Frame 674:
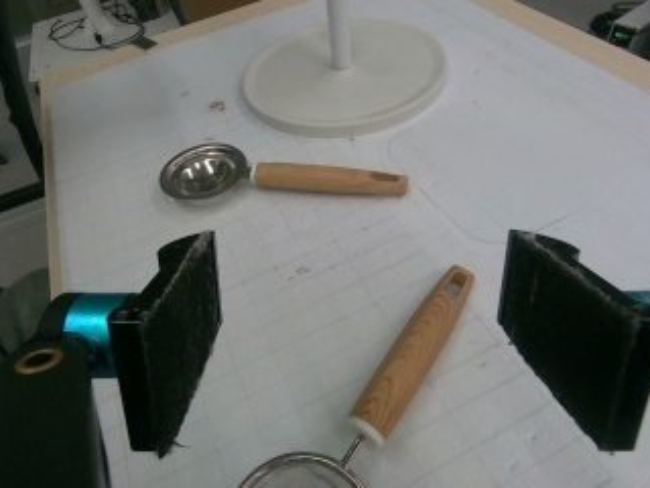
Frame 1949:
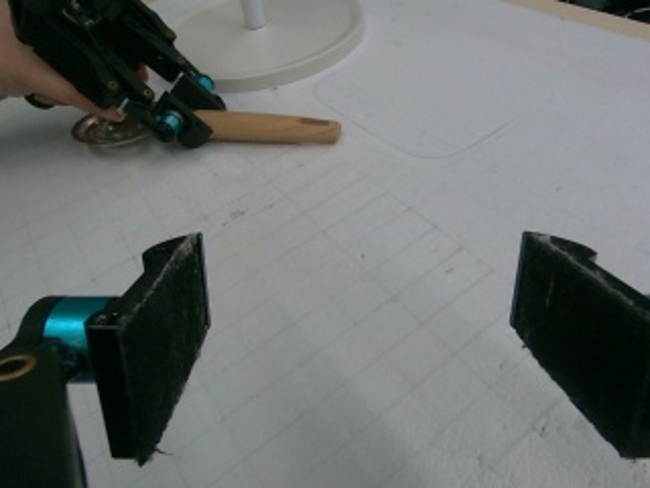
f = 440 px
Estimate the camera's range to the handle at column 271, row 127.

30.4 centimetres

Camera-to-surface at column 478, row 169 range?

27.0 centimetres

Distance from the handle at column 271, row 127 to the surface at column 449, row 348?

19.1 centimetres

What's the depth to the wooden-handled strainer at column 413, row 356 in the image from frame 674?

23.3 centimetres

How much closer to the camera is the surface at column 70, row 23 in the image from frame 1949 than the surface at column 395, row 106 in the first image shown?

14.2 centimetres

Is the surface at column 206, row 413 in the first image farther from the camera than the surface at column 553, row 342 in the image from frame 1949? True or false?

True

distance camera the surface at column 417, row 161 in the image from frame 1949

28.1 centimetres

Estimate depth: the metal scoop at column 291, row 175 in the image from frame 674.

34.2 centimetres

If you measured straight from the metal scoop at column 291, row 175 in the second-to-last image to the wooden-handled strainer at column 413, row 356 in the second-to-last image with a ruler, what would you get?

17.2 centimetres

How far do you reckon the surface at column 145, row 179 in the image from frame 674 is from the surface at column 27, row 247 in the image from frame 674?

116.1 centimetres

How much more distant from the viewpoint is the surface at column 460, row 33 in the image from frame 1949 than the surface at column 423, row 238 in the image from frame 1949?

15.4 centimetres

